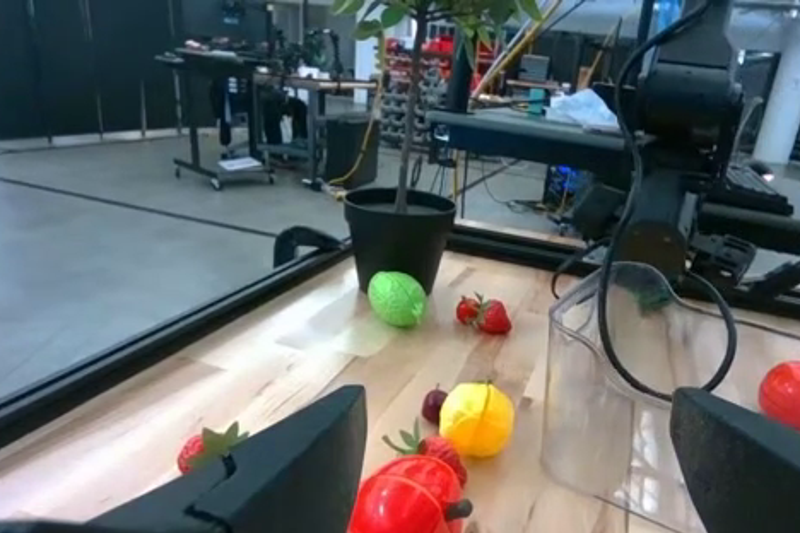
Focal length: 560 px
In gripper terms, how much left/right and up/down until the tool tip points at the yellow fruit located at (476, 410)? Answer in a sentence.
I'd say 0.8 centimeters to the left and 12.8 centimeters down.
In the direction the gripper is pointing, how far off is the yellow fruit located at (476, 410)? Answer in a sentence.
That'd be 22.1 centimeters.
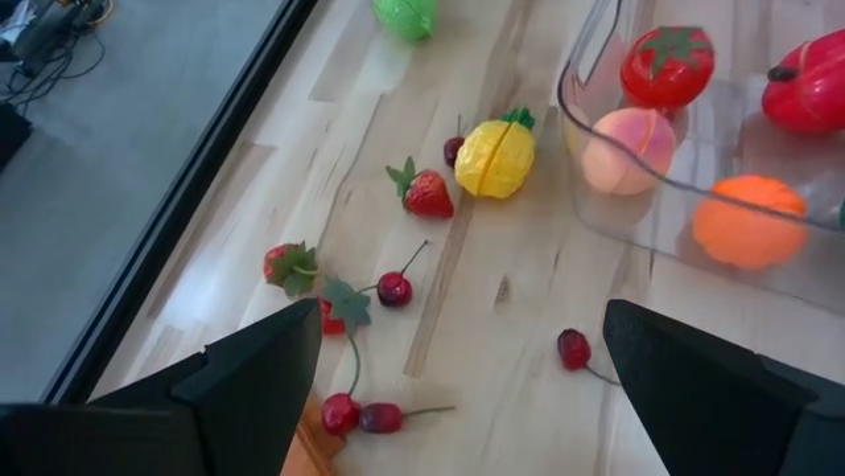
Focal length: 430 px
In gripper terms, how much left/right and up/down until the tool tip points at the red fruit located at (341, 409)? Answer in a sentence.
I'd say 6.0 centimeters to the left and 12.2 centimeters down.
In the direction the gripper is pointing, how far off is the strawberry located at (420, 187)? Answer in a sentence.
That'd be 19.3 centimeters.
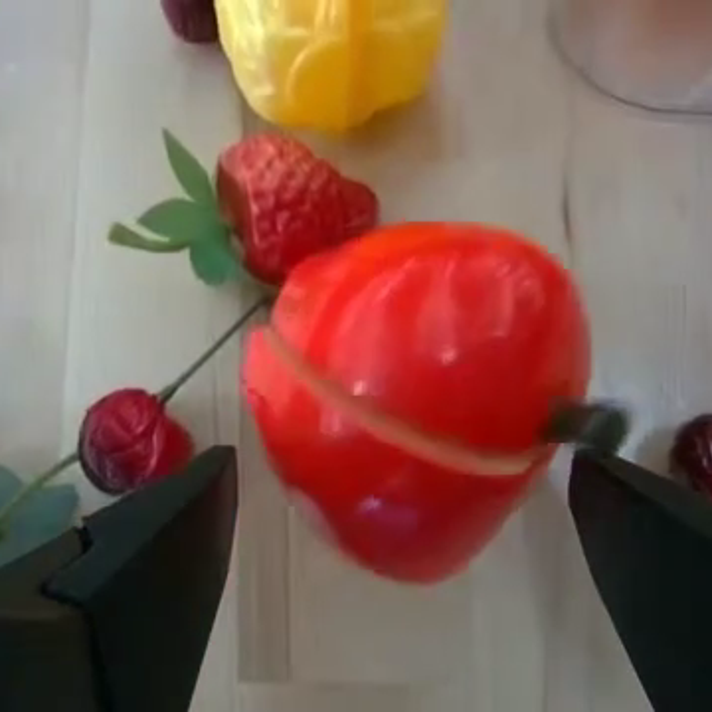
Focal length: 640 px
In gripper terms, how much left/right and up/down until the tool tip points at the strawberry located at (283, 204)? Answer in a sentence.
I'd say 2.3 centimeters to the left and 4.1 centimeters up.
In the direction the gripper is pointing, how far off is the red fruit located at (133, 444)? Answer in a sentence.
That'd be 2.1 centimeters.
